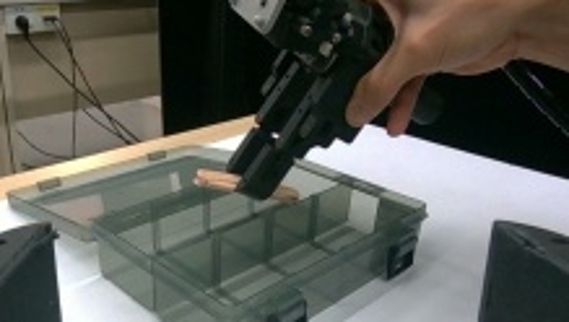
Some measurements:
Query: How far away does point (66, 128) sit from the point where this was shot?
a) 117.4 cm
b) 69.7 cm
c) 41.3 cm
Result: a
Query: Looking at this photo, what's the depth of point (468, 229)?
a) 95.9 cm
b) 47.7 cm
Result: b
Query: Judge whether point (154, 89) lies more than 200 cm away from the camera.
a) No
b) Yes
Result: a
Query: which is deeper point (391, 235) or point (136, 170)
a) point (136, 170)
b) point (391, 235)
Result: a
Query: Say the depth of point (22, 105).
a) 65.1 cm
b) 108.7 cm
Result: b
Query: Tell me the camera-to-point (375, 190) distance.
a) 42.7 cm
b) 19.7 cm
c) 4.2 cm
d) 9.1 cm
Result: a
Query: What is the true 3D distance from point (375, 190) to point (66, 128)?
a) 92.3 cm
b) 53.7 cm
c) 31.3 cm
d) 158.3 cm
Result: a
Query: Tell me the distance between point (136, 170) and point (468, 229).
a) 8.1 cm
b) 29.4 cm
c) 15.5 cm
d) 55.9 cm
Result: b
